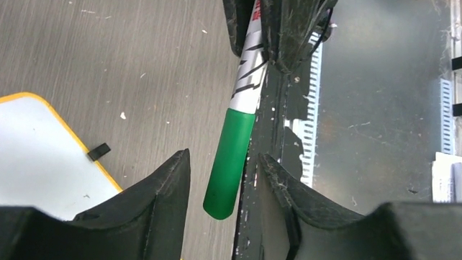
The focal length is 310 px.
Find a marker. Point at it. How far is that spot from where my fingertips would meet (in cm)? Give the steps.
Where the fingertips would meet: pixel (222, 157), depth ≈ 14.9 cm
Marker: pixel (226, 172), depth ≈ 11.6 cm
Forward = object depth - fingertip depth = 11.6 - 14.9 = -3.3 cm
Right of the fingertips ≈ 0.2 cm
Down from the fingertips ≈ 0.2 cm
Straight-line distance = √(forward² + right² + down²) = √((-3.3)² + 0.2² + 0.2²) = 3.3 cm
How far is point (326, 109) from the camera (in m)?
0.57
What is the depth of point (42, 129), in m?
0.34
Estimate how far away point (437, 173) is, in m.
0.65
